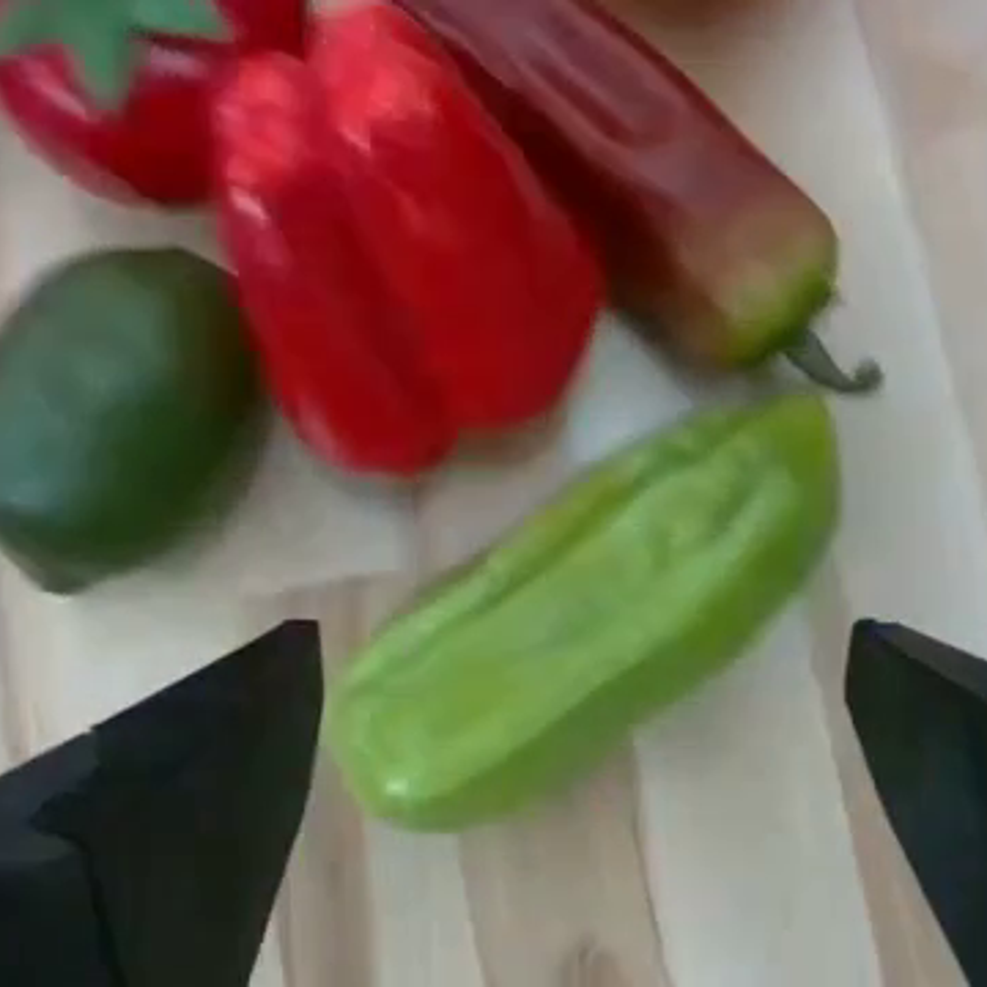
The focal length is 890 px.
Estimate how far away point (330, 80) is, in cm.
14.7
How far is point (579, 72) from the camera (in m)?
0.184
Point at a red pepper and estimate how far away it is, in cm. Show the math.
Pixel: (396, 250)
Edge pixels: (284, 56), (489, 425)
Span in pixels = √((489 - 284)² + (425 - 56)²) = 422 px
Actual span ≈ 7.5 cm
Depth = focal length × actual span / span in pixels = 890 × 7.5 / 422 = 15.8 cm
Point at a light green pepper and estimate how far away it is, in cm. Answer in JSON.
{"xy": [585, 618], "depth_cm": 16.1}
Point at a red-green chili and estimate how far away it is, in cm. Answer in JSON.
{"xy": [653, 176], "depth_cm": 17.7}
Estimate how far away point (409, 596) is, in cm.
20.7
